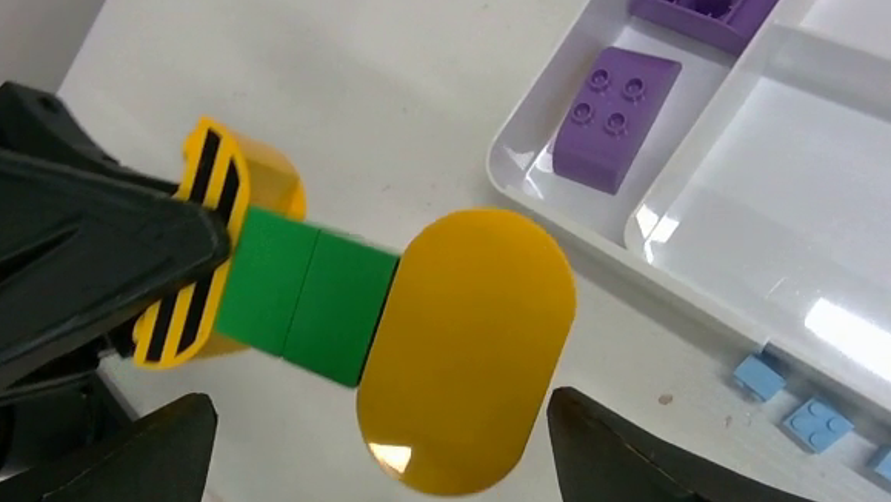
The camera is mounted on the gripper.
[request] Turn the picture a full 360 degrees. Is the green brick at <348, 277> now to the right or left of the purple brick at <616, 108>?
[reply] left
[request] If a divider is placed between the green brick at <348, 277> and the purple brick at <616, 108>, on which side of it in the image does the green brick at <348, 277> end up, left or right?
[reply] left
